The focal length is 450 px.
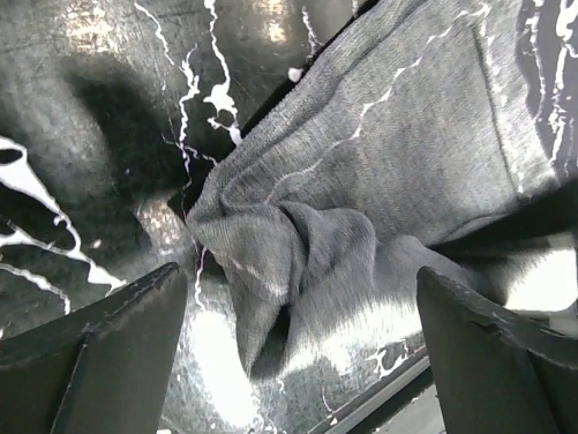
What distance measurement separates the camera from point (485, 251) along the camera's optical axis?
18.7cm

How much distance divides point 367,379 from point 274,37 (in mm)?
203

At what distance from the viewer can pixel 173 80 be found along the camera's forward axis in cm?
14.5

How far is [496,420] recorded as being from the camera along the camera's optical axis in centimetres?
8.8

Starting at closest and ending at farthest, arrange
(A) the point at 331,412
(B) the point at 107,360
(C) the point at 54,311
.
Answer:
1. (B) the point at 107,360
2. (C) the point at 54,311
3. (A) the point at 331,412

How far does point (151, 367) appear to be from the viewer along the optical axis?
11.5cm

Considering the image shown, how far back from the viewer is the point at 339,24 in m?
0.17

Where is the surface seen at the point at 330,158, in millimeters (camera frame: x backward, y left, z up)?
(-192, -18, 25)

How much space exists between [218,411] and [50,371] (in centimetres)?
15.6

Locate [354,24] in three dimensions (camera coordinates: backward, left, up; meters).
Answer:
(-0.174, -0.026, 0.075)

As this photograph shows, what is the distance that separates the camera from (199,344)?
0.19 metres

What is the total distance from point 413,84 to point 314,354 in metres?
0.13

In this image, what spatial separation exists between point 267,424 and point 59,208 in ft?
0.51

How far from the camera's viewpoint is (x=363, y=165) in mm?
205

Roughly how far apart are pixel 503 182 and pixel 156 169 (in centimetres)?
21.7

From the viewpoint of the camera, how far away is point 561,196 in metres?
0.14

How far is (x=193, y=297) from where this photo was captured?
17.9 cm

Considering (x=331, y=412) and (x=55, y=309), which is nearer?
(x=55, y=309)

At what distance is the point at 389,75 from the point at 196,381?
157 mm

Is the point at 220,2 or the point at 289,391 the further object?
the point at 289,391

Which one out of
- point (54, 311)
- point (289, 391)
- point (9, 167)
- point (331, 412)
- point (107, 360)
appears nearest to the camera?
point (107, 360)

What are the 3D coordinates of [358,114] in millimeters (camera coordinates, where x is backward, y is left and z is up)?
(-192, -30, 44)
